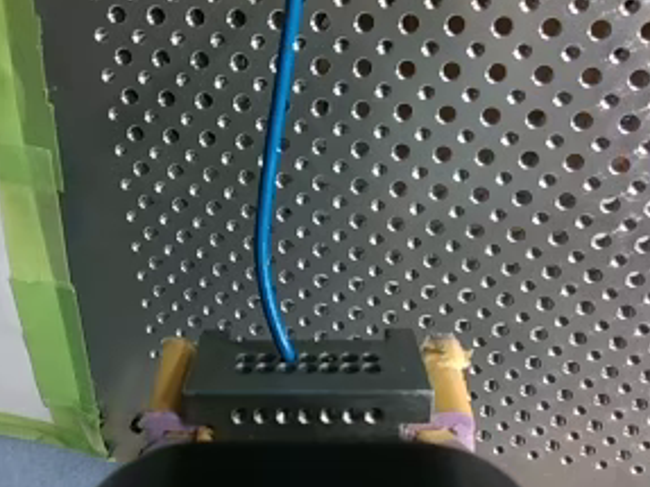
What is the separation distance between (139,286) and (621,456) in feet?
0.998

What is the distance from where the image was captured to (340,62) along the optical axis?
319 millimetres

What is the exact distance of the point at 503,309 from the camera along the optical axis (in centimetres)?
37.2

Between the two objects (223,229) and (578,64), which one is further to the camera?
(223,229)

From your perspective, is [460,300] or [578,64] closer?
[578,64]

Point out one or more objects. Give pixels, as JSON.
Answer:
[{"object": "blue cable", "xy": [272, 200]}, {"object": "black connector", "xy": [306, 392]}]

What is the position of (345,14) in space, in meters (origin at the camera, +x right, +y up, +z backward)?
(0.009, 0.102, -0.308)

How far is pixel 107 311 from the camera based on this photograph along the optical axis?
42.2 cm

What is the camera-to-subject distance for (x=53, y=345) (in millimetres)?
446

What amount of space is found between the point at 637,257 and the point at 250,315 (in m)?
0.211

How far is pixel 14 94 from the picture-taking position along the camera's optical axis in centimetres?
35.7

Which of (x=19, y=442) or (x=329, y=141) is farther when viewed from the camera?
(x=19, y=442)

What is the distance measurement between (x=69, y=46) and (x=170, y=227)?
0.351ft

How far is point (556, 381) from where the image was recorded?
0.388 m

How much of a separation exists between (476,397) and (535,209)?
128 millimetres

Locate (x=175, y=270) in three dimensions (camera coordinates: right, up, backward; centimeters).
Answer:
(-8.8, -1.6, -39.8)

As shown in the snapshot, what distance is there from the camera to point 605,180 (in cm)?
32.6

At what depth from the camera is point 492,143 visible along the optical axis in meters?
0.327
